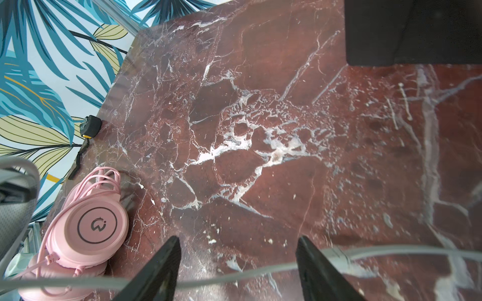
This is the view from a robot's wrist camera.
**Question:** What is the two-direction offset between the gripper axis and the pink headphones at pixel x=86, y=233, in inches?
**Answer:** left by 8.7 in, down by 5.3 in

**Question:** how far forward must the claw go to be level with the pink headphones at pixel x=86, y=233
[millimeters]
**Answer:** 112 mm

